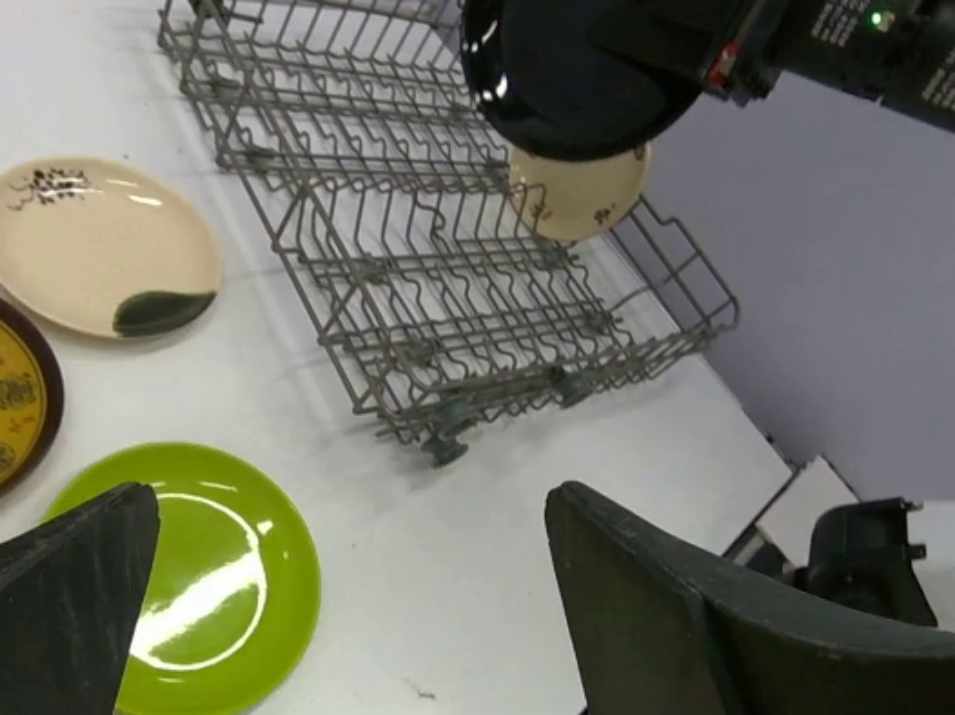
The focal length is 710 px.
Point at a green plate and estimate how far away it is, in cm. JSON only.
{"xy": [235, 585], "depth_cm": 38.7}
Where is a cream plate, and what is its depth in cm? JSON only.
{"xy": [97, 245], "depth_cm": 46.0}
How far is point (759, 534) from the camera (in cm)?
65.2
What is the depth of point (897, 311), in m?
0.685
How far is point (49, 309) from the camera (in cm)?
41.6
